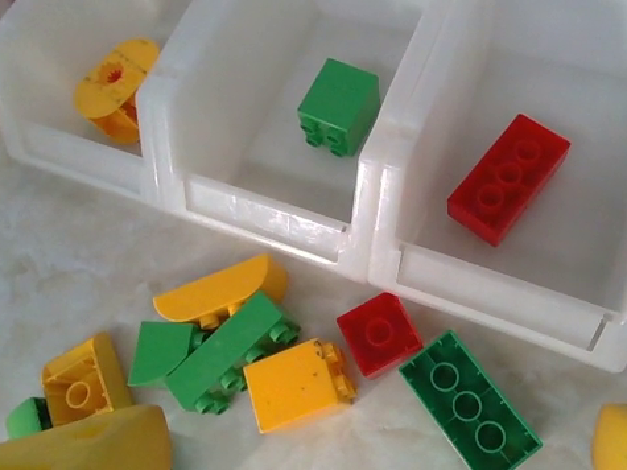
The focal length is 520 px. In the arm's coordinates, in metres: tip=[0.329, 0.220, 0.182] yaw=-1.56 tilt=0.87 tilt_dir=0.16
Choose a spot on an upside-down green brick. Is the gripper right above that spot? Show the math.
Upside-down green brick: pixel (469, 405)
Where the gripper would land: (444, 448)
Error right in the picture: about 0.014 m
Error up in the picture: about 0.017 m
Picture right, in the arm's axes = (cos(yaw), sin(yaw)) = (cos(-1.56), sin(-1.56)) = (0.011, -1.000)
Picture up, in the arm's axes = (-sin(yaw), cos(yaw)) = (1.000, 0.011)
Move = error right * picture right + error up * picture up = 0.014 * (0.011, -1.000) + 0.017 * (1.000, 0.011) = (0.017, -0.014) m
Target = tip + move = (0.329, 0.220) + (0.017, -0.014) = (0.346, 0.206) m
Length of the move = sqrt(0.017^2 + (-0.014)^2) = 0.022 m
Lined up (within 0.02 m)? 0.022 >= 0.02, so no
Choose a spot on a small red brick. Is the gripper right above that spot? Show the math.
Small red brick: pixel (379, 332)
Where the gripper would land: (444, 448)
Error right in the picture: about -0.026 m
Error up in the picture: about 0.052 m
Picture right, in the arm's axes = (cos(yaw), sin(yaw)) = (cos(-1.56), sin(-1.56)) = (0.011, -1.000)
Picture up, in the arm's axes = (-sin(yaw), cos(yaw)) = (1.000, 0.011)
Move = error right * picture right + error up * picture up = -0.026 * (0.011, -1.000) + 0.052 * (1.000, 0.011) = (0.052, 0.027) m
Target = tip + move = (0.329, 0.220) + (0.052, 0.027) = (0.381, 0.247) m
Length of the move = sqrt(0.052^2 + 0.027^2) = 0.059 m
Lined up (within 0.02 m)? 0.059 >= 0.02, so no
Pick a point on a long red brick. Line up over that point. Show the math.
Long red brick: pixel (507, 177)
Where the gripper would land: (444, 448)
Error right in the picture: about 0.042 m
Error up in the picture: about 0.129 m
Picture right, in the arm's axes = (cos(yaw), sin(yaw)) = (cos(-1.56), sin(-1.56)) = (0.011, -1.000)
Picture up, in the arm's axes = (-sin(yaw), cos(yaw)) = (1.000, 0.011)
Move = error right * picture right + error up * picture up = 0.042 * (0.011, -1.000) + 0.129 * (1.000, 0.011) = (0.129, -0.041) m
Target = tip + move = (0.329, 0.220) + (0.129, -0.041) = (0.458, 0.179) m
Length of the move = sqrt(0.129^2 + (-0.041)^2) = 0.135 m
Lined up to begin with (within 0.02 m)? 0.135 >= 0.02, so no
